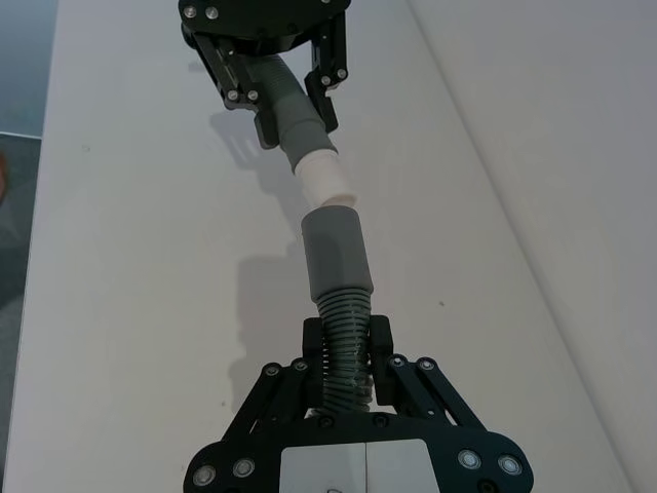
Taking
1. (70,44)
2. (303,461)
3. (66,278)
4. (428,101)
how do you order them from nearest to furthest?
1. (303,461)
2. (66,278)
3. (70,44)
4. (428,101)

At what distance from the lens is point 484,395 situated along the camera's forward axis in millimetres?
337

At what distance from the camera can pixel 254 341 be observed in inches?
11.45

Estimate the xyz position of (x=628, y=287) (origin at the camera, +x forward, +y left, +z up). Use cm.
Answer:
(39.4, -29.9, -4.0)

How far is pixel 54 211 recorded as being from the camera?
0.288m

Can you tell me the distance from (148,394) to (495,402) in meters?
0.271

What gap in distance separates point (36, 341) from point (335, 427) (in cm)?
23.1

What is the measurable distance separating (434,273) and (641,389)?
225 mm

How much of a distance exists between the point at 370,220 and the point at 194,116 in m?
0.186

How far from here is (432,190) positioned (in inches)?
17.19

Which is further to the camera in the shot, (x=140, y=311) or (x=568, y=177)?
(x=568, y=177)

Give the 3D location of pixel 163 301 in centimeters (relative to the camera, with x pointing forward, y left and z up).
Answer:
(28.3, 11.3, -3.8)

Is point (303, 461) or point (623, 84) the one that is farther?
point (623, 84)

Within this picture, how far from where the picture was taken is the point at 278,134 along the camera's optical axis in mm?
201

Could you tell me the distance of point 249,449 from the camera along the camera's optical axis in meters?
0.102

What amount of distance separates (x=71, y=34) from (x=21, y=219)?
0.772m

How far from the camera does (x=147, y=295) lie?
282mm

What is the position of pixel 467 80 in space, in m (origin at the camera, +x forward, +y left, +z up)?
(0.547, -0.194, 0.226)

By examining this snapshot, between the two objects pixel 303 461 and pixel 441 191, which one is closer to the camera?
pixel 303 461

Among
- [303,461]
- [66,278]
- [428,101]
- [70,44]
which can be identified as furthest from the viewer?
[428,101]

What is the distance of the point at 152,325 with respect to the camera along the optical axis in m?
0.274

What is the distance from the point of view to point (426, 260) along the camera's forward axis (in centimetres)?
38.6

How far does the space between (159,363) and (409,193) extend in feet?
0.932
